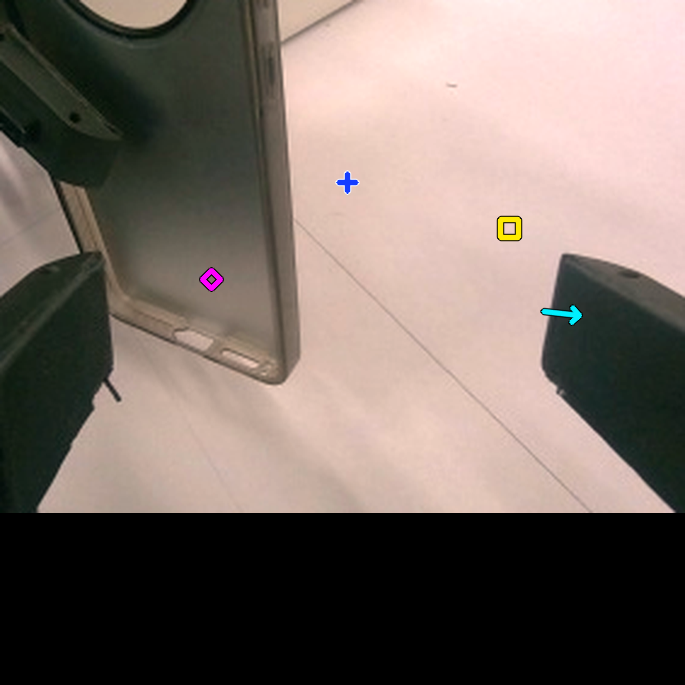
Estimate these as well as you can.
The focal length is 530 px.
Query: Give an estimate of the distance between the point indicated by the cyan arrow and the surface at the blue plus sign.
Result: 185 millimeters
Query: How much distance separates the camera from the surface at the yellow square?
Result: 241 millimeters
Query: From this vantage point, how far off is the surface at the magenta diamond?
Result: 182 millimeters
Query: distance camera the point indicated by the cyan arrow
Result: 90 millimeters
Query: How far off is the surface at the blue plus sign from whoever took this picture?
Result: 266 millimeters
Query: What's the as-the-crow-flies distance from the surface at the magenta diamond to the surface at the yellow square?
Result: 134 millimeters
